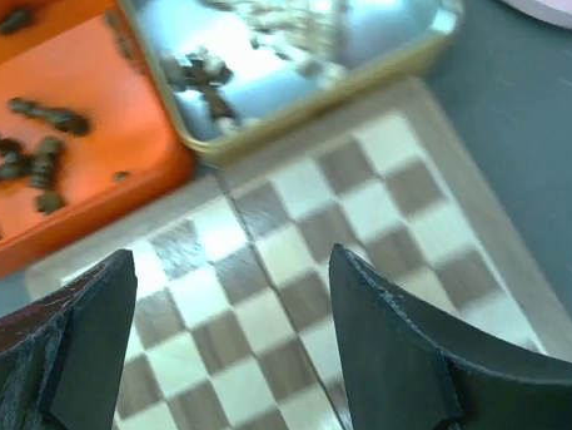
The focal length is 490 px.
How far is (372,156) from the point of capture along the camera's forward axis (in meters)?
0.311

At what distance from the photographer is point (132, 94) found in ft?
1.134

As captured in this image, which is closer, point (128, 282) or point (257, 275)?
point (128, 282)

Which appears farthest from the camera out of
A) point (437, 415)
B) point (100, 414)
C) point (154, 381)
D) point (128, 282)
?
point (154, 381)

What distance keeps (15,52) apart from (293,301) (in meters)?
0.282

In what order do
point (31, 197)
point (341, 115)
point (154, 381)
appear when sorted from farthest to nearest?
point (31, 197) → point (341, 115) → point (154, 381)

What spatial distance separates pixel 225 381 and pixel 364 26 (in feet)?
0.834

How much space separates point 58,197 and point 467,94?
29.1 centimetres

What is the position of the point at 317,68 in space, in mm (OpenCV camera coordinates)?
(21, -101, 338)

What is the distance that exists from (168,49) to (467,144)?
0.693ft

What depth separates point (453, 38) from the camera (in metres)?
0.348

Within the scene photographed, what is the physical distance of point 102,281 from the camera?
0.362 ft

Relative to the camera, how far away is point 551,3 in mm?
319

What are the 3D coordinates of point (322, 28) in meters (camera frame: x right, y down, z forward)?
(0.023, -0.120, 0.313)

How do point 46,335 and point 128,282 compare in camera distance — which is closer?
point 46,335

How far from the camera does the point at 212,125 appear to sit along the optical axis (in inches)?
13.13

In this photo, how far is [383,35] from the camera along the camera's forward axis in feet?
1.130

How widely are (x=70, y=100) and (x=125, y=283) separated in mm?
265

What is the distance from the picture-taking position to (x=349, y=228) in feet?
0.998

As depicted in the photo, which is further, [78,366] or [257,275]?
[257,275]

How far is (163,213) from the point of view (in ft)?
1.011

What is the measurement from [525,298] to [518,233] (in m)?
0.048

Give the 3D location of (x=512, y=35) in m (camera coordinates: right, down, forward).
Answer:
(0.157, -0.124, 0.347)
